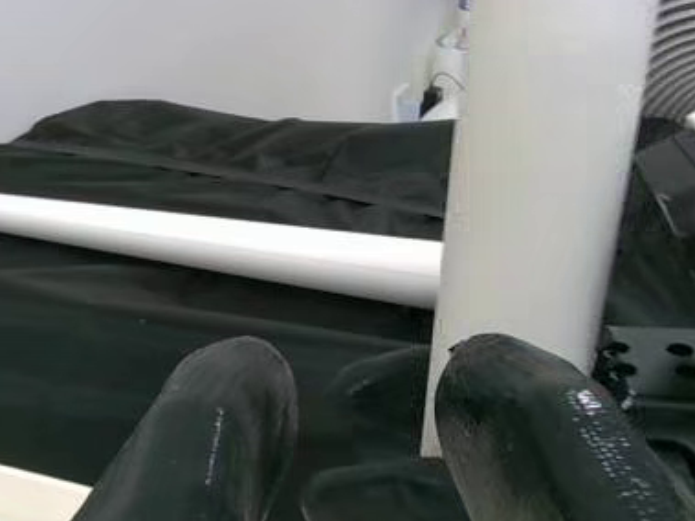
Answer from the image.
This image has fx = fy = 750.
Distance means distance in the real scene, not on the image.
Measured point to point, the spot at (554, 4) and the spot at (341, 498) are 12.1 cm apart.
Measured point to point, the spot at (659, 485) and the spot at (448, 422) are 3.5 cm apart.
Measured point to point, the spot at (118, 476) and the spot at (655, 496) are 4.7 cm apart.
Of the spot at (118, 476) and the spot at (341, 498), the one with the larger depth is the spot at (341, 498).
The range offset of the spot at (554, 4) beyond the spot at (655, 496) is 9.4 cm.
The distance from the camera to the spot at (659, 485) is 6.4 cm.
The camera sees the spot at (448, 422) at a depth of 9.6 cm.
